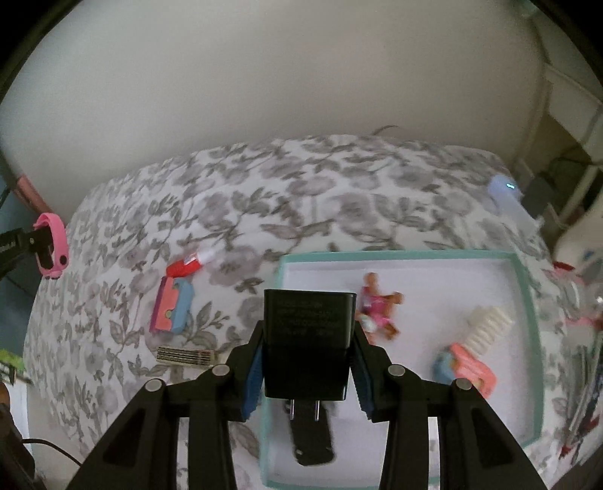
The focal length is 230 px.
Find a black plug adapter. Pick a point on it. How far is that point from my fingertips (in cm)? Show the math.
Where the fingertips would meet: at (307, 329), depth: about 12.9 cm
Black plug adapter: at (308, 327), depth: about 9.5 cm
Ahead = object depth - fingertip depth = 9.5 - 12.9 = -3.4 cm
Right of the fingertips: about 0.0 cm
Down from the fingertips: about -1.0 cm
Total distance = sqrt(ahead^2 + right^2 + down^2) = sqrt((-3.4)^2 + 0.0^2 + (-1.0)^2) = 3.5 cm
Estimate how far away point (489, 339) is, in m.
0.155
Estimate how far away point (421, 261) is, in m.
0.235
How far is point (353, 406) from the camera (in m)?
0.185
